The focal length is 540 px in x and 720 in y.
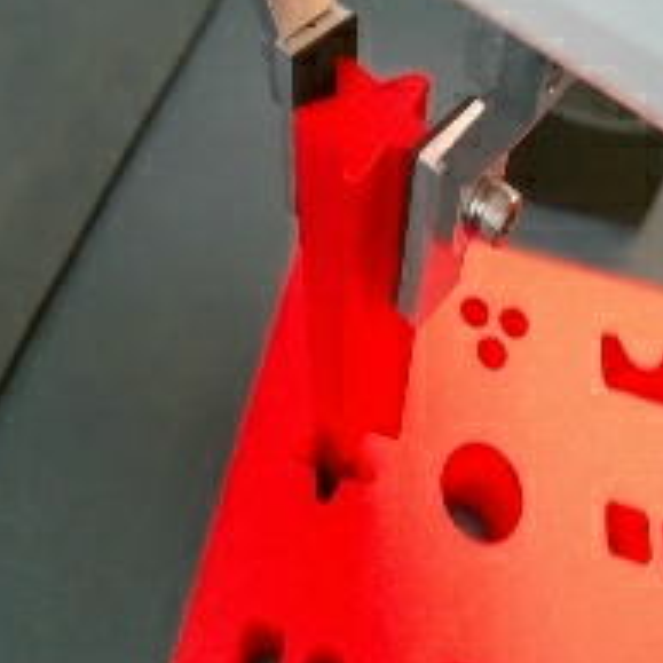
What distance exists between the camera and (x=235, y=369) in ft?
1.038

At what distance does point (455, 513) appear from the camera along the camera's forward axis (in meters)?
0.262

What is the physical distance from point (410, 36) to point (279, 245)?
21.9cm

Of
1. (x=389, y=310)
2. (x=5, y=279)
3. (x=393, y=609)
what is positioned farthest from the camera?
(x=5, y=279)

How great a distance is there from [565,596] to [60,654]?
0.223 meters

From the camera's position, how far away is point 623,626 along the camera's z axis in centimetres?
20.7

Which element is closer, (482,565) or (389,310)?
(389,310)

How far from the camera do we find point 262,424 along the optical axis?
0.244 meters

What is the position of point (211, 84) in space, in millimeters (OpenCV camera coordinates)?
(-98, -152, 441)

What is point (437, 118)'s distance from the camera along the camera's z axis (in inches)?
16.83

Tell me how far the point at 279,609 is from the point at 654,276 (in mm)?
298

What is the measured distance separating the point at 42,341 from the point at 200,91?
0.659ft

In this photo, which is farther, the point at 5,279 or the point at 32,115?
the point at 32,115

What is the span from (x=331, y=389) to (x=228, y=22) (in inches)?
15.82

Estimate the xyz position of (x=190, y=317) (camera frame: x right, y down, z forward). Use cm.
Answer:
(-8.7, -0.6, 33.3)

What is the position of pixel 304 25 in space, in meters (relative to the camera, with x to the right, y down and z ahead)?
(-0.006, -0.053, 0.125)

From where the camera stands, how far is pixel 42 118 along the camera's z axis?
34.6 cm

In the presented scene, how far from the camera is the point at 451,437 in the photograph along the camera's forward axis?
243 millimetres

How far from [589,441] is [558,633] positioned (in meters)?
0.070

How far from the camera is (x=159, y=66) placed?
1.413ft

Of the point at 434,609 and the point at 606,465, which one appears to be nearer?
the point at 434,609

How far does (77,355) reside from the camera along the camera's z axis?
0.319 meters

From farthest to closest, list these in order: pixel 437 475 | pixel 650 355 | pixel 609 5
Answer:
pixel 650 355 → pixel 437 475 → pixel 609 5
